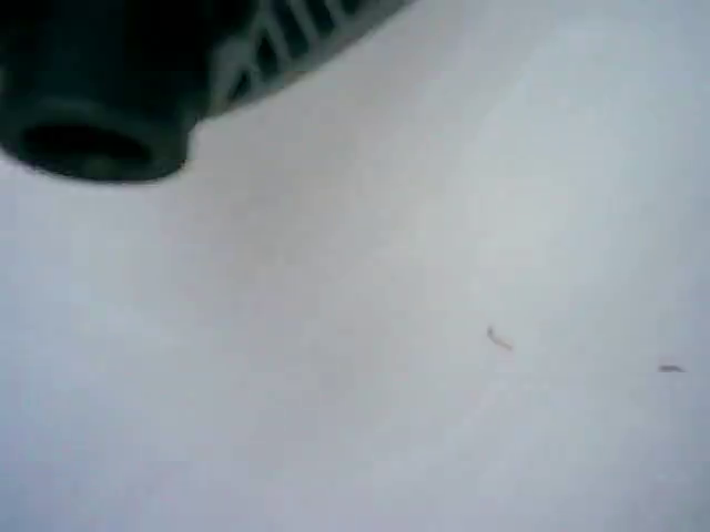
Operator: How far off is the spot at (701, 509) from whoever took this picture?
A) 8.2 inches
B) 4.7 inches
C) 2.7 inches
D) 1.5 inches
Robot: A)
